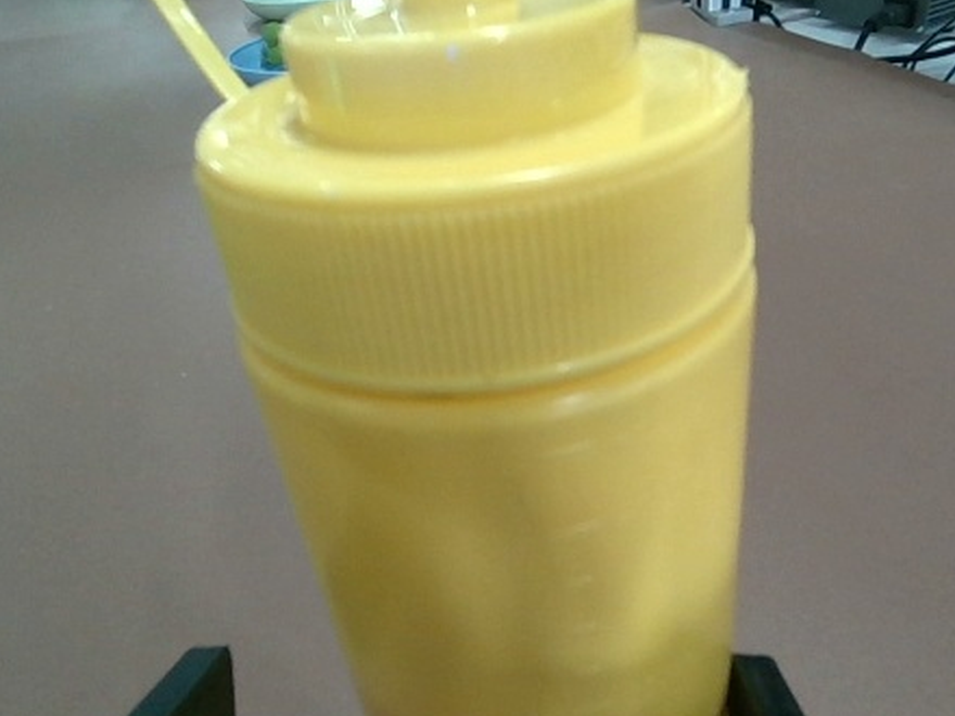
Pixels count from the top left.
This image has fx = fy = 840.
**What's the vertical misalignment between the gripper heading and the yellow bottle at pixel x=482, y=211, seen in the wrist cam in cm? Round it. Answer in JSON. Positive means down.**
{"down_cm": -8}

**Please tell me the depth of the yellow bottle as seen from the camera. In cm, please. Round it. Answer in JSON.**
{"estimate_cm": 8}

